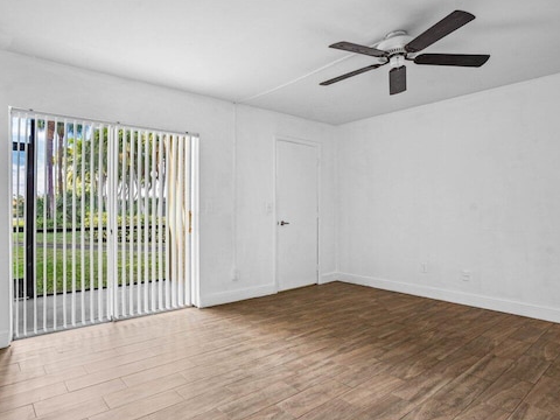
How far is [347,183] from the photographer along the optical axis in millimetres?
5935

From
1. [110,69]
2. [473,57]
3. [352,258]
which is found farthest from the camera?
[352,258]

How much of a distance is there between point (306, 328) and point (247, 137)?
2.64 meters

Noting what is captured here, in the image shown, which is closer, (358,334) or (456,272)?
(358,334)

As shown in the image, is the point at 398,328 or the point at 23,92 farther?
the point at 398,328

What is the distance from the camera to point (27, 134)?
10.1 ft

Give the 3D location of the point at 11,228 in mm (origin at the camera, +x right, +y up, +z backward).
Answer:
(-2395, -162, -2975)

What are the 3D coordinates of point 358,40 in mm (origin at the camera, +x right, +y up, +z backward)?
(655, 1429, -3012)

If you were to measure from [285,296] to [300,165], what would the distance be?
6.67 ft

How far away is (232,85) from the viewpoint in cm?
398

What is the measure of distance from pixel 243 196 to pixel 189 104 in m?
1.37

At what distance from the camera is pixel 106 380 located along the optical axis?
2.42m

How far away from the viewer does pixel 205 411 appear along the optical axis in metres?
2.08

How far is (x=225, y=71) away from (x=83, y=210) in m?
2.01

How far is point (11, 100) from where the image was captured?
2972 mm

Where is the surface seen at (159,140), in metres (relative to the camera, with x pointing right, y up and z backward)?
(-1.40, 0.80, -3.97)

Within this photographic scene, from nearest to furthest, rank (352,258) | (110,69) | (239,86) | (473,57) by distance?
(473,57)
(110,69)
(239,86)
(352,258)

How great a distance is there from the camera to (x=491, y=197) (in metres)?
4.37

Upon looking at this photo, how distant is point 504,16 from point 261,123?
3000mm

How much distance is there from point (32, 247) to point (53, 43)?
1.84 metres

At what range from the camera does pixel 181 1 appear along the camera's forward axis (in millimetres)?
2343

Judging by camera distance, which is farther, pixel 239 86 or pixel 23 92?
pixel 239 86

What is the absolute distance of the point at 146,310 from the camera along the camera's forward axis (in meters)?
3.91
